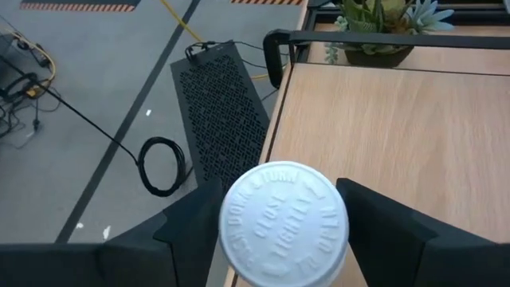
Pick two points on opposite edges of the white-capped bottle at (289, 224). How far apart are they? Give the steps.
True span ~ 4.2 cm
Edge pixels: (219, 224), (347, 224)
Span in pixels = 347 - 219 = 128 px
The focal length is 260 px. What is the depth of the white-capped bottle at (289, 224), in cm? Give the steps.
Depth = focal length * true span / span in pixels = 260 * 4.2 / 128 = 8.5 cm
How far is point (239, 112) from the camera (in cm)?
75.2
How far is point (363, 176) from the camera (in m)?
0.180
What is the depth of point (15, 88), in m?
1.920
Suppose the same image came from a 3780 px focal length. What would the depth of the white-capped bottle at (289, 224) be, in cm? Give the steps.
Depth = focal length * true span / span in pixels = 3780 * 4.2 / 128 = 124.0 cm
